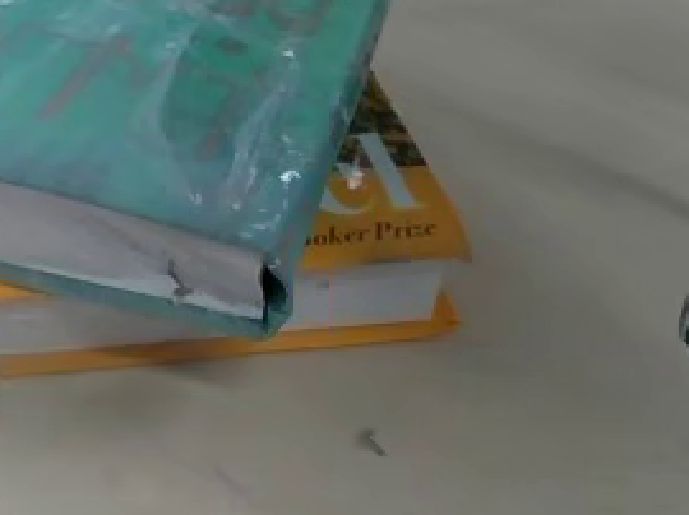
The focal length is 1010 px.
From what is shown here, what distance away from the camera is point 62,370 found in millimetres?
234

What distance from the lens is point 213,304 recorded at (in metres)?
0.20

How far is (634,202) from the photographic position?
1.056ft

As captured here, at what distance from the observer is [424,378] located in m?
0.25

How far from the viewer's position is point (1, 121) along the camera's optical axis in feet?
0.69

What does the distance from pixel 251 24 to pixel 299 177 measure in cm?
6.7

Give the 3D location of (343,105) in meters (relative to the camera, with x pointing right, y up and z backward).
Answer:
(-0.001, 0.036, -0.240)

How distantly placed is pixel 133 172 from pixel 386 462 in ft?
0.28

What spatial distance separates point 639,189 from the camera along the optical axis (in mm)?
327

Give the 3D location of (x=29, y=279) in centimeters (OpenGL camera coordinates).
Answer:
(-6.6, -0.5, -20.6)

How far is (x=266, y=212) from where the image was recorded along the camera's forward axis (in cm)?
20.1

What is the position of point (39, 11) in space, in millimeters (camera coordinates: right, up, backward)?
(-77, 62, -249)

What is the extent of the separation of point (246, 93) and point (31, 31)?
0.06 meters

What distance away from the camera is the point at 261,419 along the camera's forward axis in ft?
0.76

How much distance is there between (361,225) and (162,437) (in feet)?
0.22

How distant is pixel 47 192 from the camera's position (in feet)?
0.64
